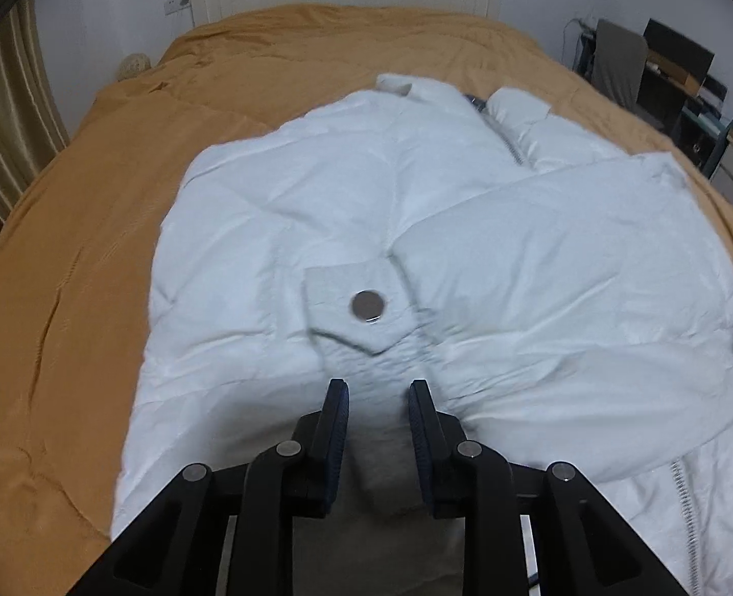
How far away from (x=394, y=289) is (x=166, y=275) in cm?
13.3

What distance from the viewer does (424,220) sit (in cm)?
17.9

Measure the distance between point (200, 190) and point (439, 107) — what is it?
0.27 metres

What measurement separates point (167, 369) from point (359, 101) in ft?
0.99

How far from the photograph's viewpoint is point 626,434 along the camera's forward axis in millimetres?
105

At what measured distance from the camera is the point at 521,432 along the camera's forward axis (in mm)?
113

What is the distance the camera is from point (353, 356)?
0.14 meters

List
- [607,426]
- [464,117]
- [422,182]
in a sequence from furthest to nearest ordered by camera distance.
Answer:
[464,117] > [422,182] > [607,426]

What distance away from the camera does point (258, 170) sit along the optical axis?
19.9cm

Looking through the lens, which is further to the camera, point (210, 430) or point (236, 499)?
point (210, 430)

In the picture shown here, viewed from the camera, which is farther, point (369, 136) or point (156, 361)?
point (369, 136)

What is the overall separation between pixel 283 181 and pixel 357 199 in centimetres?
5.2

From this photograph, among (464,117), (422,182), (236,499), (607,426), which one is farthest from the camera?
(464,117)

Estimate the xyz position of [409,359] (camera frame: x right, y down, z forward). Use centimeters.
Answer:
(1.9, 2.7, 13.6)

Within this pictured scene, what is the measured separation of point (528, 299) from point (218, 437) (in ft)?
0.53

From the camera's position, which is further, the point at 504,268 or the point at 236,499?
the point at 504,268

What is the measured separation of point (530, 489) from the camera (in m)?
0.06

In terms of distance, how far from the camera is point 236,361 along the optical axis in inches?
5.61

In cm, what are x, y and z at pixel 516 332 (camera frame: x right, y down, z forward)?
(7.3, 1.6, 14.0)

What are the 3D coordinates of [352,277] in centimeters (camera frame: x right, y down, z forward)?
(-0.7, -1.0, 15.7)

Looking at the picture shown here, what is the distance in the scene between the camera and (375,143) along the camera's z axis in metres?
0.23

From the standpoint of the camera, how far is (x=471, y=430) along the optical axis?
0.12 m

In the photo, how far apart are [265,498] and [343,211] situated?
0.16m
